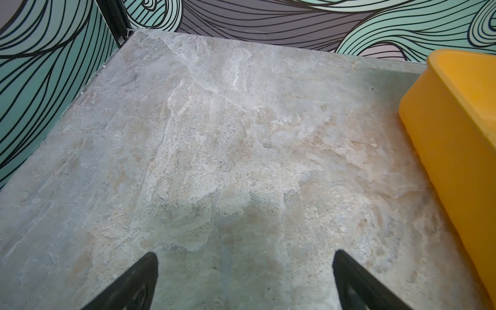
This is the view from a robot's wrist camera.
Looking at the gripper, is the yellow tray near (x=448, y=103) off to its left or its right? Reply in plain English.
To center on the yellow tray, the arm must translate right.

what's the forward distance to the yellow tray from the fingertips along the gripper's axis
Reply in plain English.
To be level with the yellow tray, the gripper must still advance 115 millimeters.

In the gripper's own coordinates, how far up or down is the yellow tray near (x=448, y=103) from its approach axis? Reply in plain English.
For the arm to point straight at the yellow tray near (x=448, y=103), its up/down shift in the tool frame is 56 millimeters up.

